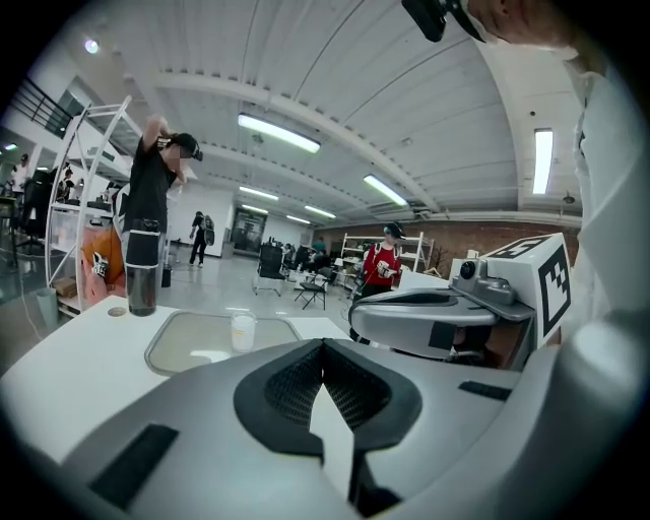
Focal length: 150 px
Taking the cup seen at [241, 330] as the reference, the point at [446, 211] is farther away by 2.59 metres.
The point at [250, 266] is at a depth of 5.26 metres.
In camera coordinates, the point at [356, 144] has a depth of 1.99 metres.
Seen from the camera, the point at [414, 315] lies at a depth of 0.09 metres.
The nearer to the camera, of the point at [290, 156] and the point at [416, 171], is the point at [416, 171].
